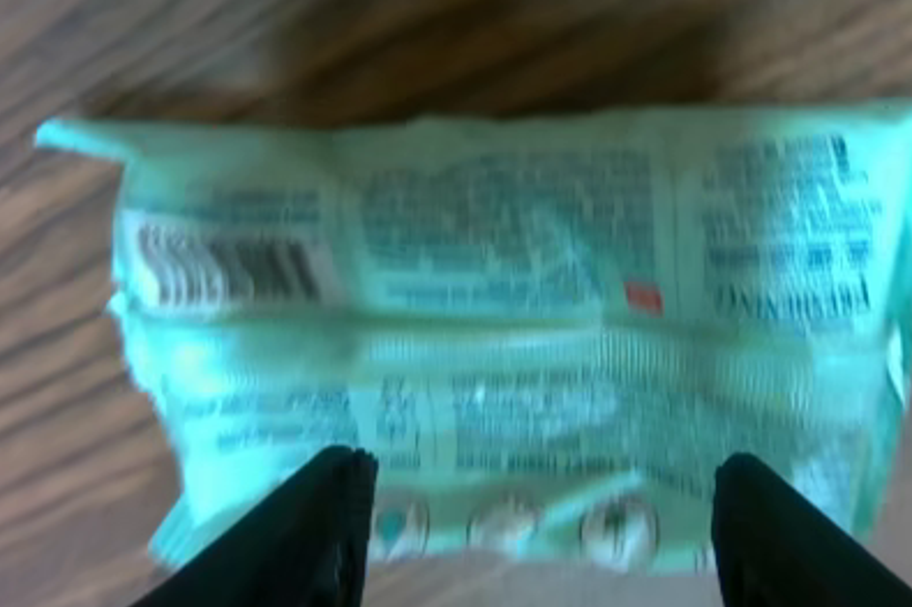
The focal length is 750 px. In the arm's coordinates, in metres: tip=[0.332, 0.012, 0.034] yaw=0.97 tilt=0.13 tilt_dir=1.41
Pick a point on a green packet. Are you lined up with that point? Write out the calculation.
Green packet: at (546, 305)
Where the gripper would land: (528, 382)
Error right in the picture ≈ 0.003 m
Error up in the picture ≈ 0.013 m
Picture right, in the arm's axes = (cos(yaw), sin(yaw)) = (cos(0.97), sin(0.97)) = (0.565, 0.825)
Picture up, in the arm's axes = (-sin(yaw), cos(yaw)) = (-0.825, 0.565)
Move = error right × picture right + error up × picture up = 0.003 × (0.565, 0.825) + 0.013 × (-0.825, 0.565) = (-0.009, 0.010) m
New position = tip + move = (0.332, 0.012) + (-0.009, 0.010) = (0.323, 0.022) m
Length of the move = √((-0.009)² + 0.010²) = 0.013 m
Lined up (within 0.02 m)? 0.013 < 0.02, so yes
